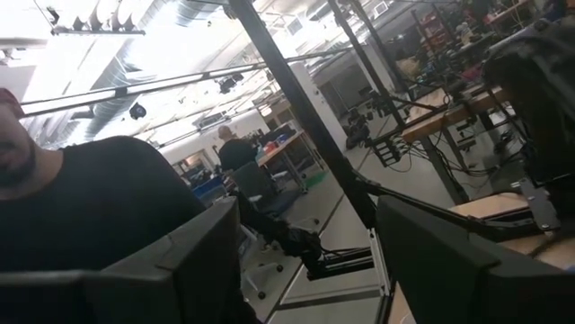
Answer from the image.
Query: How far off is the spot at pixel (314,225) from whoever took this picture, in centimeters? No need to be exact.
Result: about 371 centimeters
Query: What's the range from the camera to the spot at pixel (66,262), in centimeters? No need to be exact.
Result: about 46 centimeters
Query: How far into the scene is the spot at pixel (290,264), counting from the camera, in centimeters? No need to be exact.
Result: about 327 centimeters
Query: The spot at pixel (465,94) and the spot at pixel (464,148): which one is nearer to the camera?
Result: the spot at pixel (465,94)
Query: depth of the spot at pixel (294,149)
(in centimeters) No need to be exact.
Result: about 537 centimeters
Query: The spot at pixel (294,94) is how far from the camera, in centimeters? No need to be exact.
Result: about 68 centimeters
